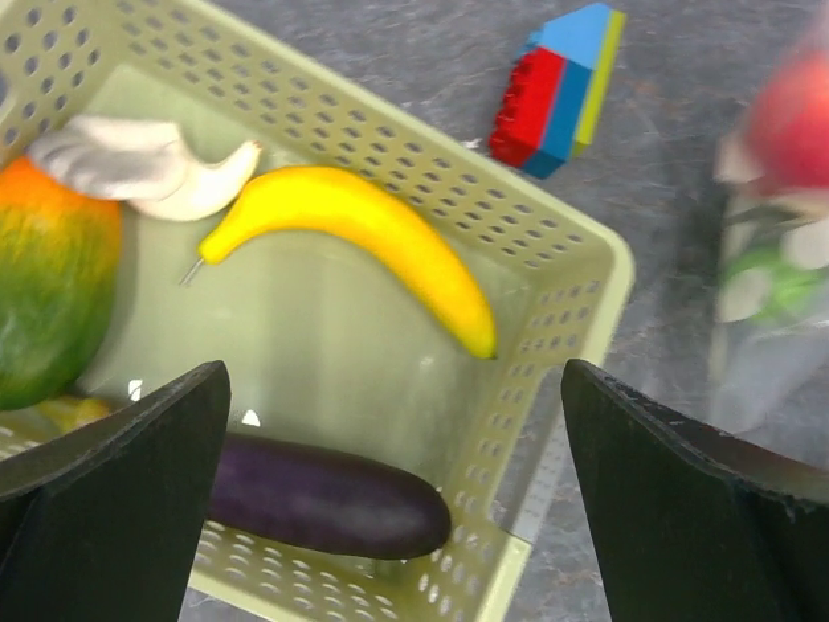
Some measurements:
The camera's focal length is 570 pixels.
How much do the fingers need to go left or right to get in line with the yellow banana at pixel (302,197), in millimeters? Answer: 49 mm to the left.
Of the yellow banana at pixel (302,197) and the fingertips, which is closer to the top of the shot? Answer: The yellow banana at pixel (302,197).
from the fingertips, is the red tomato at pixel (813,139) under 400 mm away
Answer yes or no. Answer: Yes.
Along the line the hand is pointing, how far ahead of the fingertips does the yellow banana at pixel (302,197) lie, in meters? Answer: 0.149 m.
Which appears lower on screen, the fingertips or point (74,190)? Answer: The fingertips.
